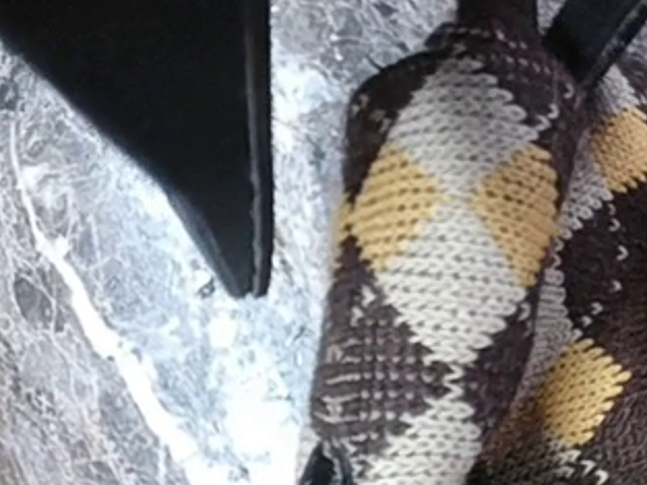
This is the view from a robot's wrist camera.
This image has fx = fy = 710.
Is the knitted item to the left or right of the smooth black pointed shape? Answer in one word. Right
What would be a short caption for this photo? Diamond-patterned knit on a marbled surface
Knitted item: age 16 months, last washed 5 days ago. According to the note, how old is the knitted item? 16 months
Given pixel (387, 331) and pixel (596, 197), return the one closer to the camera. Pixel (387, 331)
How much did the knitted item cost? The photo doesn't show a price, so I can't tell what it cost.
